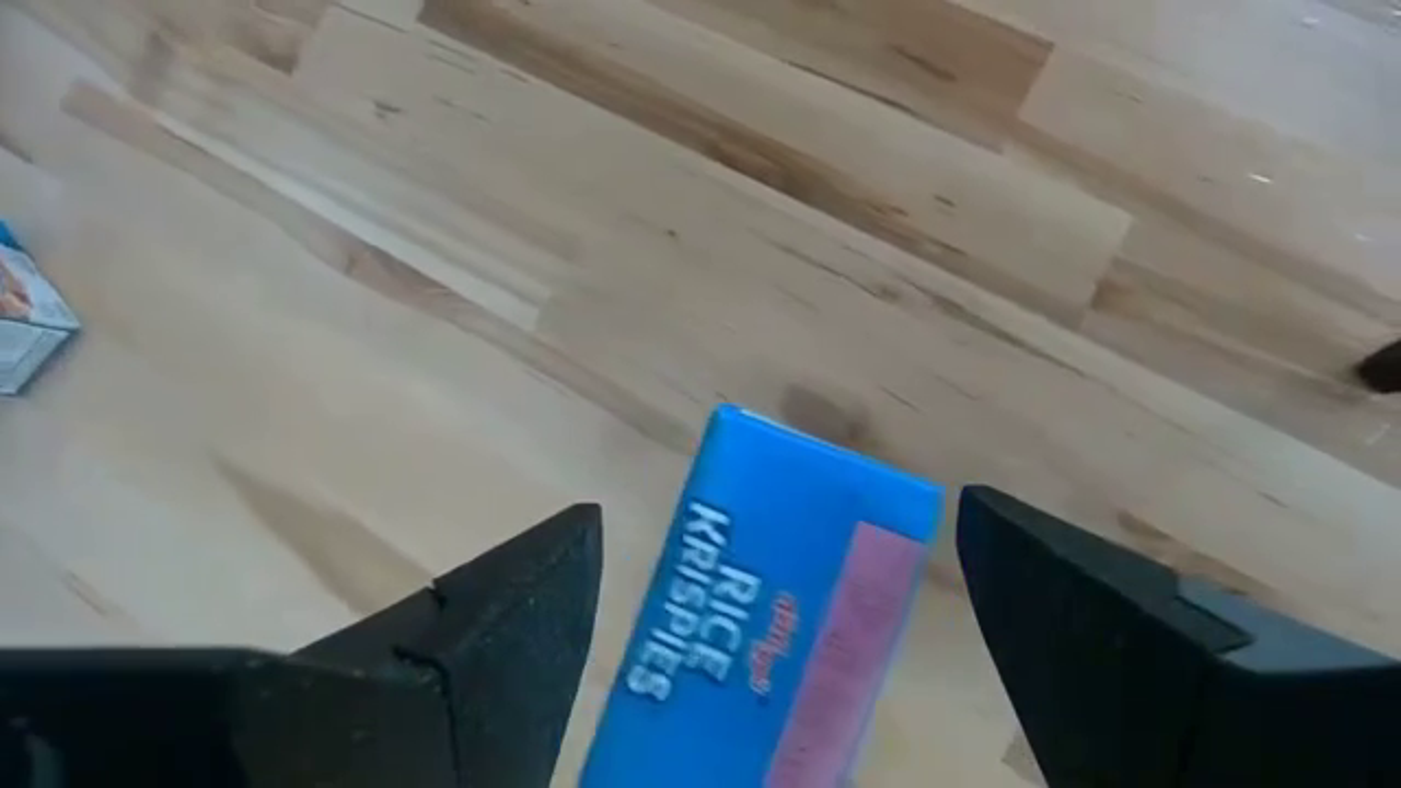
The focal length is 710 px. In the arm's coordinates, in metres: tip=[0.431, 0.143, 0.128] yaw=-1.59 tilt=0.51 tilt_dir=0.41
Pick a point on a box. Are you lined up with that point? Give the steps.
Box: pixel (791, 568)
Going straight down, the gripper lands at: (791, 513)
Offset right in the image ≈ 0.000 m
Offset up in the image ≈ -0.009 m
Image right, in the arm's axes = (cos(yaw), sin(yaw)) = (cos(-1.59), sin(-1.59)) = (-0.019, -1.000)
Image up, in the arm's axes = (-sin(yaw), cos(yaw)) = (1.000, -0.019)
Move = offset right × image right + offset up × image up = 0.000 × (-0.019, -1.000) + (-0.009) × (1.000, -0.019) = (-0.009, 0.000) m
Goal = tip + move = (0.431, 0.143) + (-0.009, 0.000) = (0.422, 0.143) m
Distance to move = √((-0.009)² + 0.000²) = 0.009 m
Lined up (within 0.02 m)? 0.009 < 0.02, so yes
